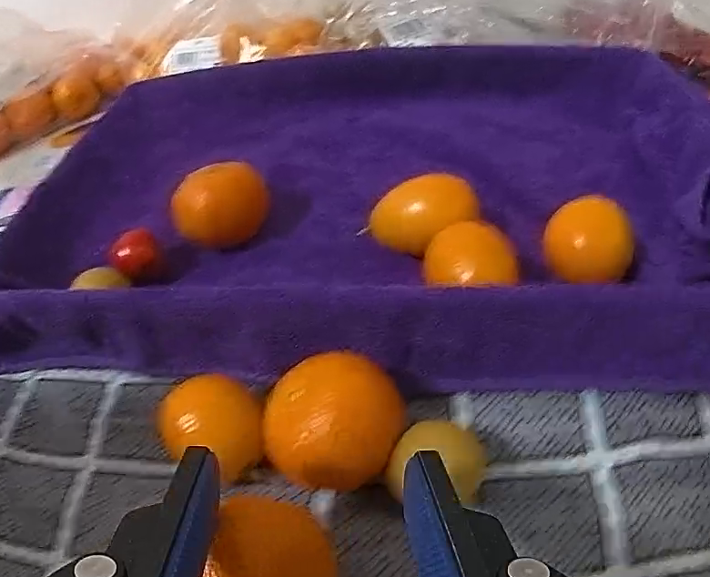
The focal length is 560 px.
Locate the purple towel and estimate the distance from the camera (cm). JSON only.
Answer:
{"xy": [392, 113], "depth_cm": 30.8}

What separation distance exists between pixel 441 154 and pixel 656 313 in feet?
0.492

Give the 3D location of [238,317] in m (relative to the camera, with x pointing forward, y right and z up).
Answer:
(0.171, -0.036, -0.009)

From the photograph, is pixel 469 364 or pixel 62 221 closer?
pixel 469 364

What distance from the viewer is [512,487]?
0.496ft

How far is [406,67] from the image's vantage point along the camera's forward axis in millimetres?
310

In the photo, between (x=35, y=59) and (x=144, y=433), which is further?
(x=35, y=59)

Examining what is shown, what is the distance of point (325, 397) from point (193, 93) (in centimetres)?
25.3

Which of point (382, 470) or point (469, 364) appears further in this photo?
point (469, 364)

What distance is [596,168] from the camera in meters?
0.250

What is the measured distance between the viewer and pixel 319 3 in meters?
0.367

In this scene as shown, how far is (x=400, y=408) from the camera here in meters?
0.151

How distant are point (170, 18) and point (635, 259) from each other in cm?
35.9

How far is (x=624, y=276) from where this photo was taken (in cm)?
19.4

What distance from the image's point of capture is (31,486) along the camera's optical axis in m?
0.165

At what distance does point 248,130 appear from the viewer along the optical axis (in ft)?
1.054

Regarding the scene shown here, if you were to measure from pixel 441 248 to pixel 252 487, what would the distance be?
0.098 metres

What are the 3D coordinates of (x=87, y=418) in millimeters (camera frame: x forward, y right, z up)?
(186, -98, -47)
